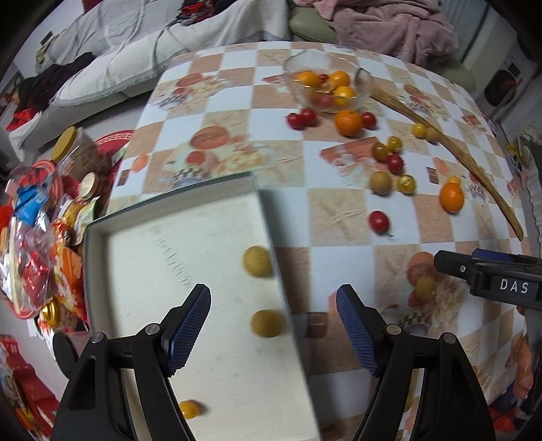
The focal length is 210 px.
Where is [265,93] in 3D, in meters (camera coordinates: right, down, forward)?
(-0.011, -0.205, 0.262)

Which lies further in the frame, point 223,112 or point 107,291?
point 223,112

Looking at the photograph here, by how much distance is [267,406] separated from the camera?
0.500ft

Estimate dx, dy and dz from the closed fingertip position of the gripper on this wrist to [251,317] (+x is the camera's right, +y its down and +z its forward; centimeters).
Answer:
(-2.0, 4.3, 4.9)

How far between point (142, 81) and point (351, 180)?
1.194 metres

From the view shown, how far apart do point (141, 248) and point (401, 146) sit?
33.7 centimetres

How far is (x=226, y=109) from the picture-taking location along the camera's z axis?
254 mm

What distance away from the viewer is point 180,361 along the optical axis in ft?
0.224

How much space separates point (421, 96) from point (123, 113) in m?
1.633

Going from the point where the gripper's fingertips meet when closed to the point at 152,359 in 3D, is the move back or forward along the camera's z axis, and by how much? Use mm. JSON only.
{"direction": "back", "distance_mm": 76}

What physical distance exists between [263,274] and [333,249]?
0.242 feet

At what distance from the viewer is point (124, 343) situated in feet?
0.204

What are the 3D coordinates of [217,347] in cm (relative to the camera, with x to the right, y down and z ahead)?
(-5.2, 10.9, 17.0)

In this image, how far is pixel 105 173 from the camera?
434mm

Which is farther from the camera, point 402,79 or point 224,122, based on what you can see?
point 402,79

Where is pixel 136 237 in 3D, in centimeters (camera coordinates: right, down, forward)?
(-15.6, 0.7, 20.2)

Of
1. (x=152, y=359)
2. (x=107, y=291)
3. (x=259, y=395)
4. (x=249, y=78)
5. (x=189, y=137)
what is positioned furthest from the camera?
(x=249, y=78)

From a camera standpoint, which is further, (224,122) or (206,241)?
(224,122)

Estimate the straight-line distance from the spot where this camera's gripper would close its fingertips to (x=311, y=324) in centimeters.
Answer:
8.0

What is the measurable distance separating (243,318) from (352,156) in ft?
0.702

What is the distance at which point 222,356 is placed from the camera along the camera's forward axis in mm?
168

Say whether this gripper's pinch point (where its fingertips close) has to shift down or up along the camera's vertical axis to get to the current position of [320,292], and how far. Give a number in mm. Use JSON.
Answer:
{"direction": "down", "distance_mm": 23}

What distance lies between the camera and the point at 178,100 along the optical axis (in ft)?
0.880

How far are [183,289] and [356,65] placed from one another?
0.375 metres

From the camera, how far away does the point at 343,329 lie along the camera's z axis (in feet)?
0.580

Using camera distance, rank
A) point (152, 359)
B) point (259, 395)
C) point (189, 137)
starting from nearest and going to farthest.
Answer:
point (152, 359)
point (259, 395)
point (189, 137)

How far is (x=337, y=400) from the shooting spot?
155mm
